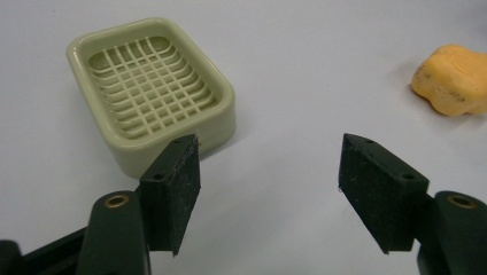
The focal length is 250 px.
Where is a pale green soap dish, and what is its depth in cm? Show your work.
Position in the image: (149, 91)
Opposite edges: (95, 117), (211, 62)
Apparent span = √((211 − 95)² + (117 − 62)²) = 128 px
Real span ≈ 8.3 cm
Depth = focal length × real span ÷ apparent span = 250 × 8.3 ÷ 128 = 16.2 cm
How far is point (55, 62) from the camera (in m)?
0.215
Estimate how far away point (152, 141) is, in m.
0.138
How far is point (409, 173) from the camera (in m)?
0.070
